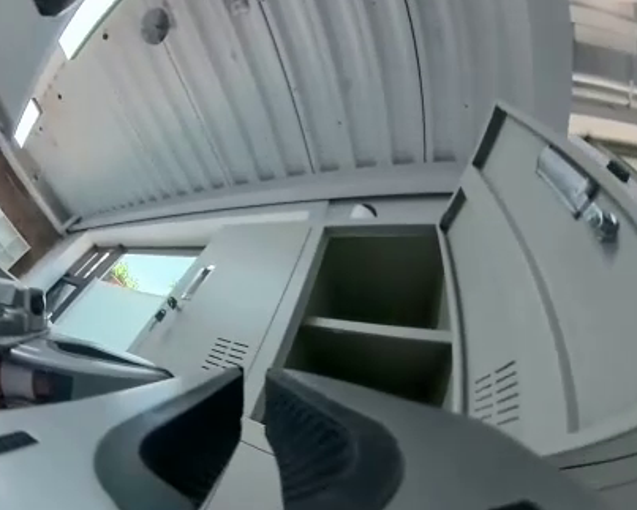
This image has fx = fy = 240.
Identify whichever of the spot at pixel (111, 223) and the spot at pixel (174, 73) lies farther from the camera.

spot at pixel (111, 223)

What's the range from the camera to the spot at pixel (81, 177) (m)? Number only.

2.17

Order the spot at pixel (82, 79) and the spot at pixel (136, 209) by distance to the camera: which is closest?

spot at pixel (82, 79)

Let me know the depth of the spot at pixel (422, 272). (Unit: m) Number only.

0.59

